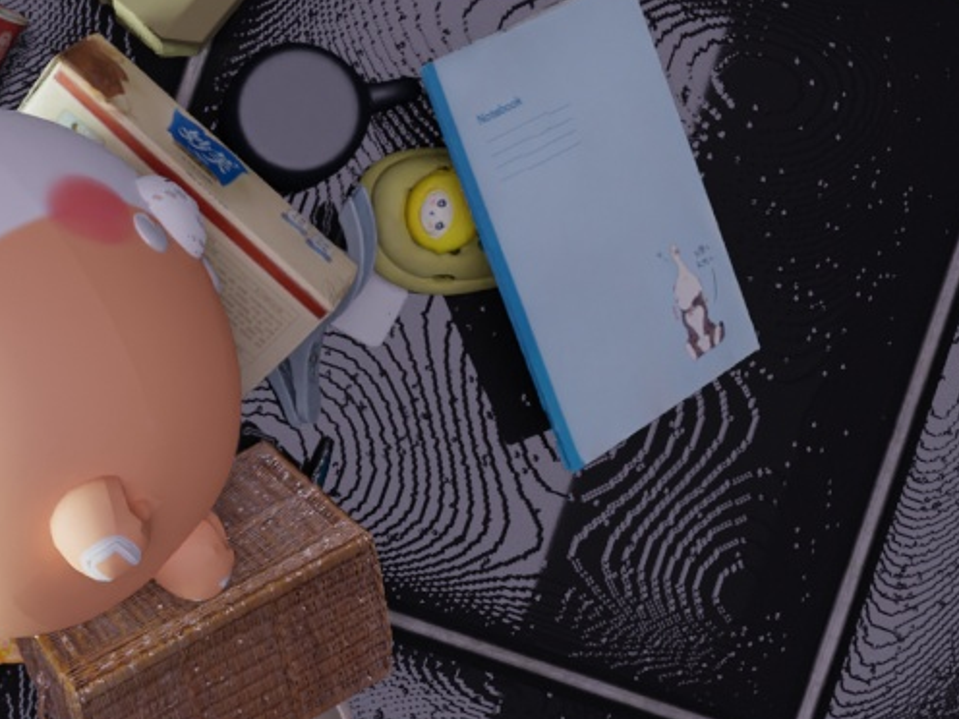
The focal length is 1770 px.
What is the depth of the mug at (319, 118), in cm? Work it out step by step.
Edges: (282, 193), (405, 78)
Real span: about 10.0 cm
Span in the image = sqrt((405 - 282)^2 + (193 - 78)^2) = 168 px
Depth = focal length * real span / span in the image = 1770 * 10.0 / 168 = 105.4 cm
